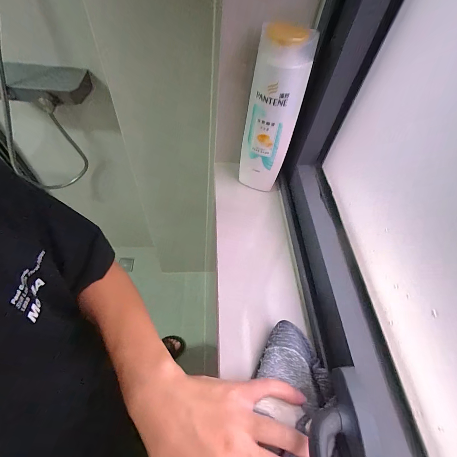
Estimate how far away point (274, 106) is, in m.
0.316
